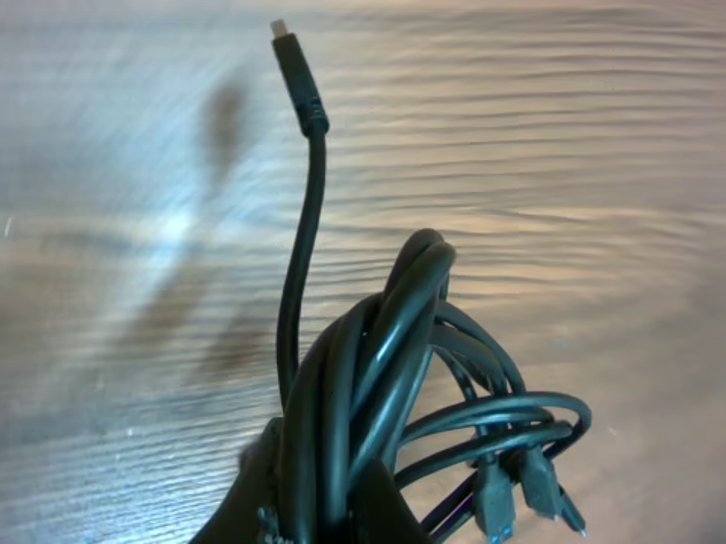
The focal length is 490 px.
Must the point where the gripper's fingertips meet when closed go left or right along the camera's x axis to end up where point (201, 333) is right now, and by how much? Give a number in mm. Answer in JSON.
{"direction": "left", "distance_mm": 57}

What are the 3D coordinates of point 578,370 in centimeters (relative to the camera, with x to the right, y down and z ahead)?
(12.7, 5.9, 30.1)

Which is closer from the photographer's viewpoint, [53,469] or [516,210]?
[53,469]

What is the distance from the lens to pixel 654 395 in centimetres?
33.6

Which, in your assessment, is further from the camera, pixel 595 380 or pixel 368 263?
pixel 595 380

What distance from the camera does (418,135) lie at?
24.0 cm

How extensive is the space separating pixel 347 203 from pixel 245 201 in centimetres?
4.7

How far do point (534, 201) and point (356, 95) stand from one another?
0.118 meters

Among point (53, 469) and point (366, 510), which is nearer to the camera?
point (366, 510)

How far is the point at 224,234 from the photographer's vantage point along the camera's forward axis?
0.198 metres

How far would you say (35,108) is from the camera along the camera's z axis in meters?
0.164

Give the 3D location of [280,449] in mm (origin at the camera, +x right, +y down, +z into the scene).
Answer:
(-13, 28, 75)

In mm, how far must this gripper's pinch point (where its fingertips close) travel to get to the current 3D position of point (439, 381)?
166

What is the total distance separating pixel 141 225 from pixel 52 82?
59 mm

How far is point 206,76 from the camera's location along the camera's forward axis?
0.191 metres

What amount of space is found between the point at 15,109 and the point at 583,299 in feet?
0.966

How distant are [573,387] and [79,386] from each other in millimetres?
263

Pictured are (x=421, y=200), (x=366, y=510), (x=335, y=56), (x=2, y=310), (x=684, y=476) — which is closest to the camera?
(x=366, y=510)

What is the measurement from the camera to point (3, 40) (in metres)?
0.159

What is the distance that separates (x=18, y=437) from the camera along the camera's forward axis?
0.545ft

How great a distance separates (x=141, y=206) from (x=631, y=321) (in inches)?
11.60

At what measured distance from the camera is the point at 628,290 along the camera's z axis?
0.318 meters

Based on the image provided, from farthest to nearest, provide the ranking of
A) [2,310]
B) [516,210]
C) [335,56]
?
[516,210], [335,56], [2,310]

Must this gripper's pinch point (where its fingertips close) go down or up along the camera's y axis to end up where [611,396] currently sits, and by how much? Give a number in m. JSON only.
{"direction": "down", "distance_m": 0.044}

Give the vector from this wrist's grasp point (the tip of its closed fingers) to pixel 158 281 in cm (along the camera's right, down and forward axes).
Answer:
(-7.2, -3.0, 9.1)

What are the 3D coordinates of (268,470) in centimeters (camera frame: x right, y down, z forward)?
(-1.4, 2.9, 7.0)

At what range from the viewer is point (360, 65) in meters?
0.223
